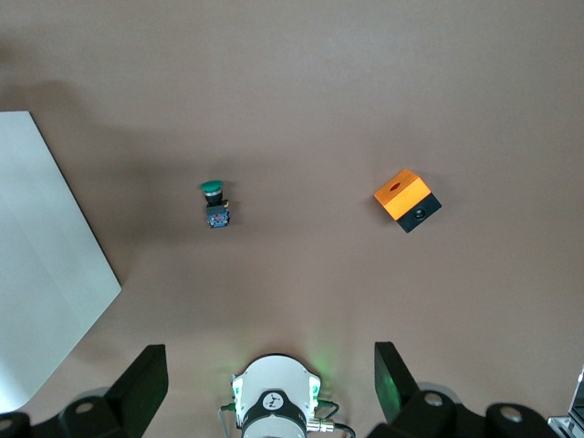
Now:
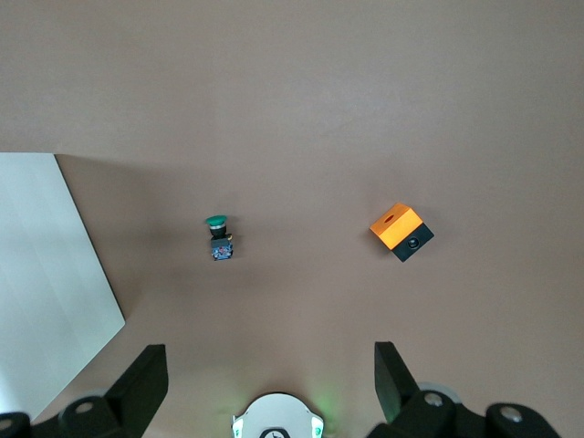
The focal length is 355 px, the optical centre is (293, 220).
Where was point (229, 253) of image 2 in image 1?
[226, 220]
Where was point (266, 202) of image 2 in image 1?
[265, 166]
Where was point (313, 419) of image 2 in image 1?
[310, 378]
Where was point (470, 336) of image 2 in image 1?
[469, 303]
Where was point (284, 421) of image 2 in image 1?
[282, 382]
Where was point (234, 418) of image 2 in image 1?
[234, 376]
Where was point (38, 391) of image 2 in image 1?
[35, 365]
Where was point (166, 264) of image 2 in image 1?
[160, 230]
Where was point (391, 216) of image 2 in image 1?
[398, 184]
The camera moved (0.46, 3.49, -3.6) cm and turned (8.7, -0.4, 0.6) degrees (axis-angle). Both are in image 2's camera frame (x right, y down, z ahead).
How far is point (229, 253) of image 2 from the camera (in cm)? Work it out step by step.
Same point in image 1: (226, 220)
Lens distortion: small
With the camera's turn undone = (226, 220) rotated by (-8.7, 0.4, -0.6) degrees = (228, 275)
Parallax in y = 275 - 253 = 22 px
Pixels from centre = 275 - 220 = 55 px
Depth = (focal length * move down - pixels from centre * move ahead) / parallax = (355 * 3.49 - 55 * (-3.6)) / 22 = (1238.95 - (-198)) / 22 = 1436.95 / 22 = 65.3 cm
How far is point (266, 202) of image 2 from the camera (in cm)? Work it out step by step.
Same point in image 1: (265, 166)
Lens distortion: small
With the camera's turn undone = (265, 166) rotated by (-8.7, 0.4, -0.6) degrees = (268, 221)
Parallax in y = 221 - 202 = 19 px
Pixels from centre = 221 - 220 = 1 px
Depth = (focal length * move down - pixels from centre * move ahead) / parallax = (355 * 3.49 - 1 * (-3.6)) / 19 = (1238.95 - (-3.6)) / 19 = 1242.55 / 19 = 65.4 cm
